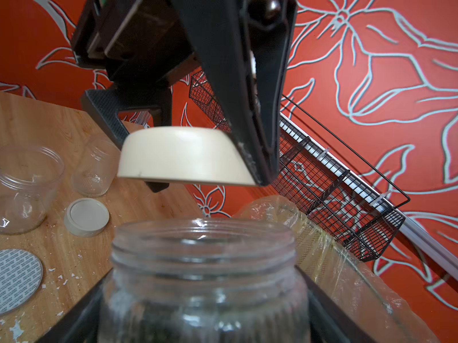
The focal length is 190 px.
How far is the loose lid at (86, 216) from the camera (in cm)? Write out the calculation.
Real size ≈ 8.1 cm
Edge pixels: (80, 236), (93, 198)
Apparent size = √((93 − 80)² + (236 − 198)²) = 40 px
Distance = focal length × real size / apparent size = 190 × 8.1 / 40 = 38.5 cm
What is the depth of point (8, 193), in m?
0.270
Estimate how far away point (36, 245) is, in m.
0.322
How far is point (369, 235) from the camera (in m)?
0.417
